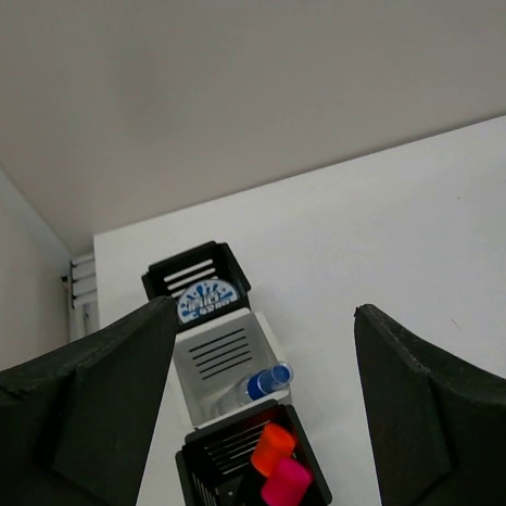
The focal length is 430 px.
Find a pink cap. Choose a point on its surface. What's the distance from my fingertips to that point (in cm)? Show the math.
Where the fingertips would meet: pixel (262, 312), depth: about 14.9 cm
Pink cap: pixel (283, 491), depth: about 28.0 cm
Forward = object depth - fingertip depth = 28.0 - 14.9 = 13.1 cm
Right of the fingertips: about 0.9 cm
Down from the fingertips: about 13.3 cm
Distance = sqrt(forward^2 + right^2 + down^2) = sqrt(13.1^2 + 0.9^2 + 13.3^2) = 18.7 cm
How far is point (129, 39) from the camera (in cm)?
44.6
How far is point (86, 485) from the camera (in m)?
0.085
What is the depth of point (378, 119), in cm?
62.6
